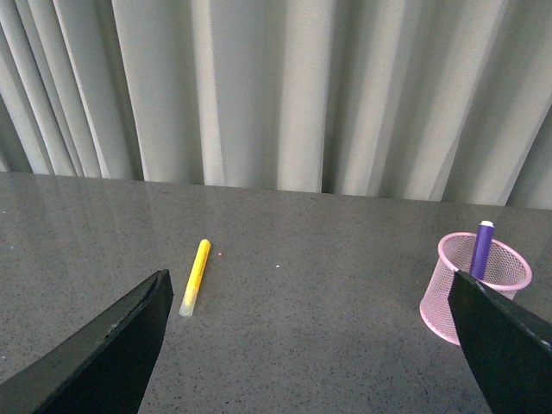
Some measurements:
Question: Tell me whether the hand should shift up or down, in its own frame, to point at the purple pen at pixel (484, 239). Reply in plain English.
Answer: For pointing at the purple pen at pixel (484, 239), the required vertical shift in the gripper's frame is down.

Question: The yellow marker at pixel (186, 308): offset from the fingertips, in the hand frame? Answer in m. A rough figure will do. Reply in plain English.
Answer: 0.11 meters to the left, 0.23 meters down and 0.22 meters forward in the gripper frame.

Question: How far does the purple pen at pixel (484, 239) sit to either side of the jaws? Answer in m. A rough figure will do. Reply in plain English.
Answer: Something like 0.22 meters to the right.

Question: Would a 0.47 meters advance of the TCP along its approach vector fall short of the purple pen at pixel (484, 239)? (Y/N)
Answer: N

